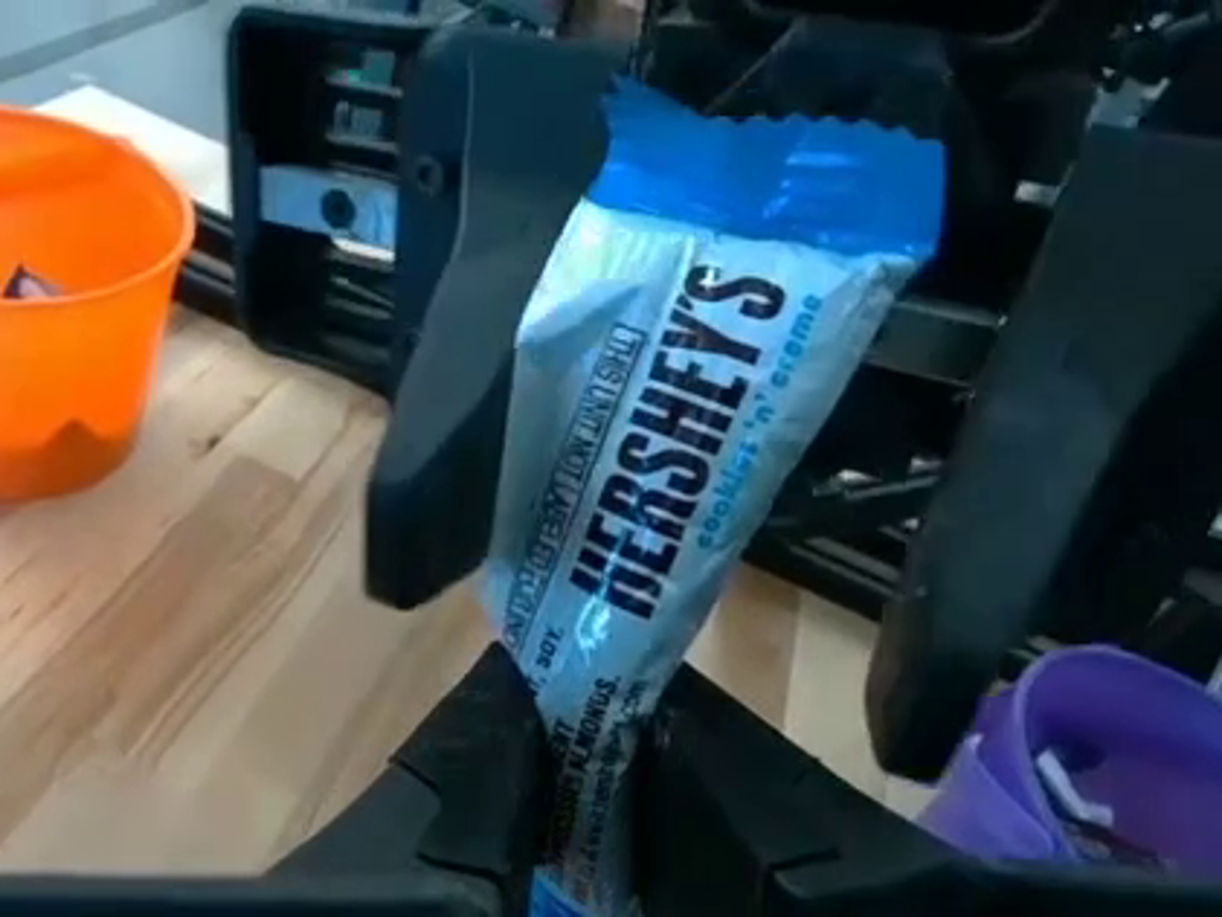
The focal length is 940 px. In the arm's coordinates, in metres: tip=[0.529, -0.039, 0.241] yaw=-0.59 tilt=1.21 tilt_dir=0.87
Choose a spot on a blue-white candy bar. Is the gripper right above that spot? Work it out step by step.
Blue-white candy bar: at (677, 433)
Going straight down, the gripper lands at: (580, 693)
Gap right in the picture ≈ -0.006 m (measured in the arm's xy plane; from this camera angle, the point appears right of the landing spot)
Gap up in the picture ≈ -0.004 m
Picture right, in the arm's axes = (cos(yaw), sin(yaw)) = (cos(-0.59), sin(-0.59)) = (0.831, -0.556)
Picture up, in the arm's axes = (-sin(yaw), cos(yaw)) = (0.556, 0.831)
Move = gap right × picture right + gap up × picture up = -0.006 × (0.831, -0.556) + (-0.004) × (0.556, 0.831) = (-0.007, 0.000) m
Goal = tip + move = (0.529, -0.039) + (-0.007, 0.000) = (0.522, -0.039) m
Length of the move = √((-0.007)² + 0.000²) = 0.007 m
Lined up (within 0.02 m)? 0.007 < 0.02, so yes
